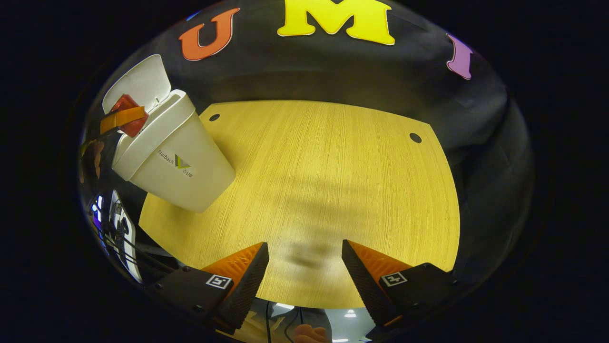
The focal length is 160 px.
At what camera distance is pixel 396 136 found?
1.517 ft

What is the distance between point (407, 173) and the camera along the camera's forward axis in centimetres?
38.2

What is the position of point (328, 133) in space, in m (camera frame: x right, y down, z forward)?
(0.073, -0.152, 0.469)

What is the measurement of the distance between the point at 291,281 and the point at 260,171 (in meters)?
0.32

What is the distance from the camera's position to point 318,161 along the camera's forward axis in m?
0.41

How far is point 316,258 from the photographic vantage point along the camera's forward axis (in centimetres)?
28.3

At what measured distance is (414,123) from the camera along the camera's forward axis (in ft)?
1.67

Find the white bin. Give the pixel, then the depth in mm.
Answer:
[176, 157], 196 mm

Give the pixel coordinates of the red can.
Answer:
[134,127]

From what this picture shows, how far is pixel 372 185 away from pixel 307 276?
0.967 ft

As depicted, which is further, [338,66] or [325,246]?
[338,66]

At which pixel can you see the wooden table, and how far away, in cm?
(323, 181), 38.0 cm

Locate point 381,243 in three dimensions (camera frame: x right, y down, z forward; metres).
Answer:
(0.177, 0.178, 0.289)

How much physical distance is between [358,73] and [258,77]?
0.36 m

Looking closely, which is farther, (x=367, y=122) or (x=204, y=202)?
(x=367, y=122)

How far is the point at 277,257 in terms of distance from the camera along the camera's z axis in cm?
28.6

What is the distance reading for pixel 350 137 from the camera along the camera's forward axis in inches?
18.01

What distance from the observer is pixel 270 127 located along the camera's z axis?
0.49 meters

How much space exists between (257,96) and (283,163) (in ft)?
1.31
